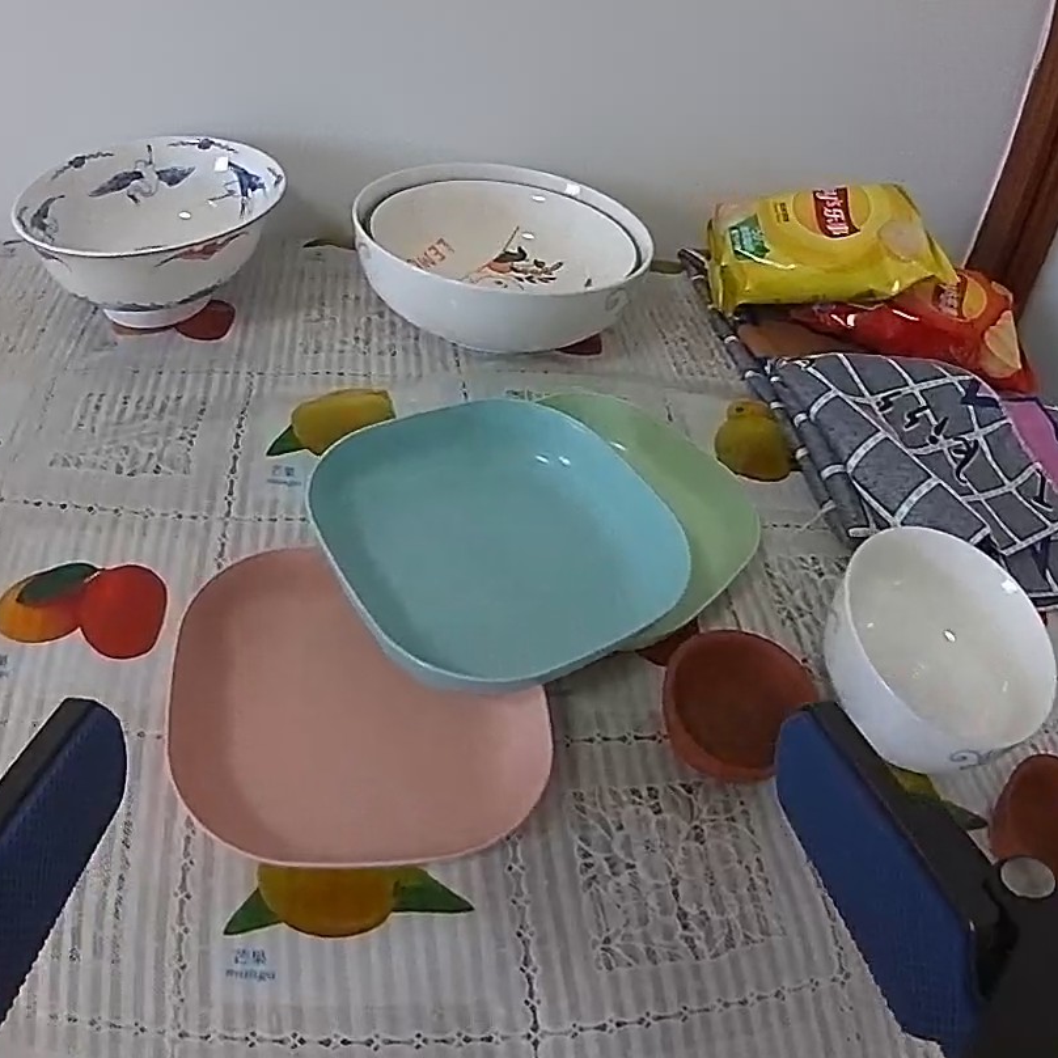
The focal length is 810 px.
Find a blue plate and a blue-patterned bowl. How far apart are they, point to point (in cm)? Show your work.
Blue plate: at (499, 549), depth ≈ 34.7 cm
Blue-patterned bowl: at (142, 229), depth ≈ 53.6 cm
Difference in the image plane ≈ 32.5 cm
Depth difference = 53.6 − 34.7 = 18.9 cm
Straight-line distance = √(difference in the image plane² + depth difference²) = √(32.5² + 18.9²) = 37.6 cm
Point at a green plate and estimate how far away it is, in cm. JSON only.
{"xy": [702, 495], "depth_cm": 41.0}
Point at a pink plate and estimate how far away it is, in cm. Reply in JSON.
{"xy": [309, 749], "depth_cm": 29.9}
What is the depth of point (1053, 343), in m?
0.622
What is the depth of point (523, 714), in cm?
30.3
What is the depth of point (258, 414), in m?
0.441
